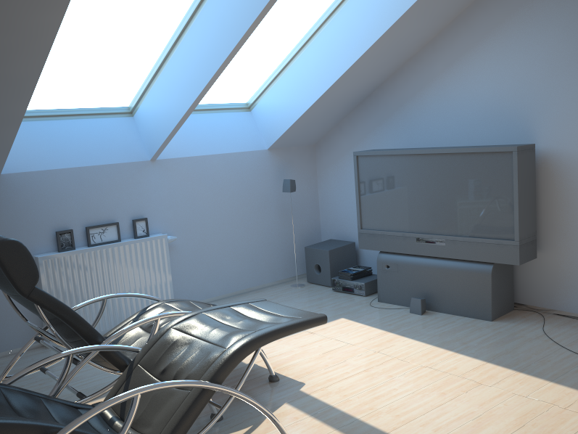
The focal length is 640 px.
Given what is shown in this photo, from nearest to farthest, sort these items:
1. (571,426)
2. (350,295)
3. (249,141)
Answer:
(571,426) → (350,295) → (249,141)

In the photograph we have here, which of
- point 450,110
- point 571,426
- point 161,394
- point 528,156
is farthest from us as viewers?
point 450,110

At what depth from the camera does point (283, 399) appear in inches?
161

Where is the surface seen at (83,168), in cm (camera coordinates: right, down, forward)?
(-181, -42, 577)

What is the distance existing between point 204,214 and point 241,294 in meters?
0.97

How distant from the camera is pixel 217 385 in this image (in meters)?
2.95

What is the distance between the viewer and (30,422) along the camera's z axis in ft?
8.24

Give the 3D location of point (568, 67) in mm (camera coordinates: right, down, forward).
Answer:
(2186, -1170, 4958)

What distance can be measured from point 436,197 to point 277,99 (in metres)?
2.11

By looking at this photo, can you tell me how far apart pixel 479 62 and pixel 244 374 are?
147 inches

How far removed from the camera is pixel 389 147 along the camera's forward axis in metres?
6.54

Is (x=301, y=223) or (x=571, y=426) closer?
(x=571, y=426)

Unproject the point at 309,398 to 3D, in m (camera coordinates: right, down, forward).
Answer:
(0.13, 1.16, 4.07)

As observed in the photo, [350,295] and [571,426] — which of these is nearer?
[571,426]

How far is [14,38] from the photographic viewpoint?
3874mm

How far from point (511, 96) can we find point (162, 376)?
376cm

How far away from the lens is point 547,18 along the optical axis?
5041 mm

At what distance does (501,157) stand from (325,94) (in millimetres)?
1907

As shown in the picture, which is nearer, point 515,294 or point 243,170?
point 515,294

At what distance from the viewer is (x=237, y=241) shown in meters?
6.84

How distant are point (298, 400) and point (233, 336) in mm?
1066

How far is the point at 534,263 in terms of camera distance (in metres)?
5.42

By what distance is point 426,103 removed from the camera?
6097mm
